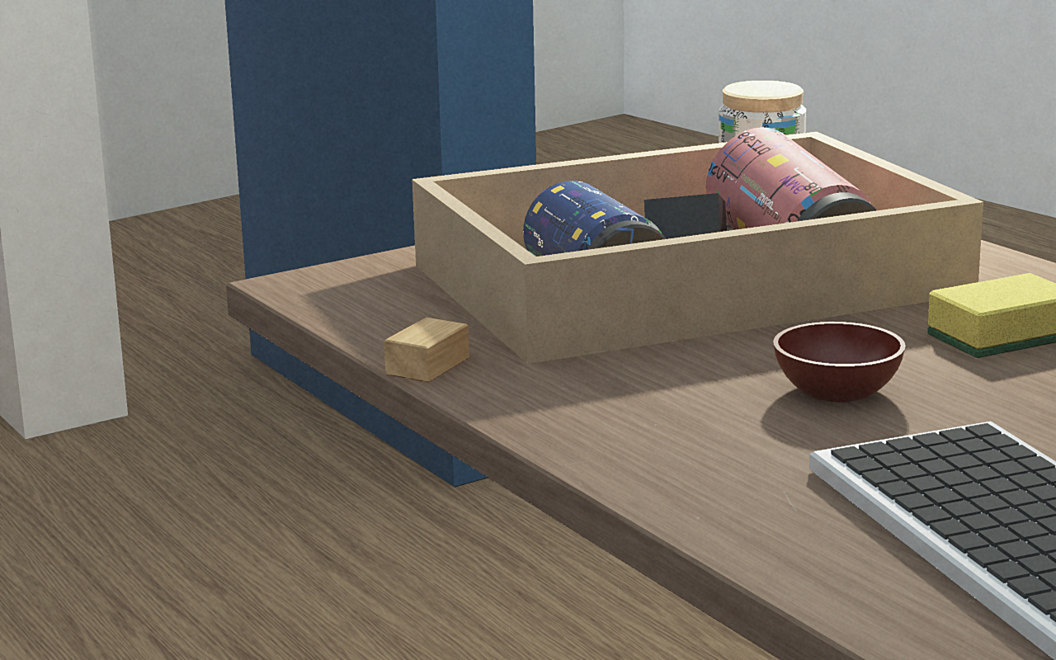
**the depth at the block near (426,349) (m)? Digits only.**
1.32

**Could you check which is nearer to the camera, the spot at (990,497) or the sponge near (995,315)?**
spot at (990,497)

**Estimate how far from the lens the bowl near (838,351) is. Measure in m. Digits only.**
1.32

**what depth is the spot at (788,156) at
Measure in m. Digits only.**
1.51

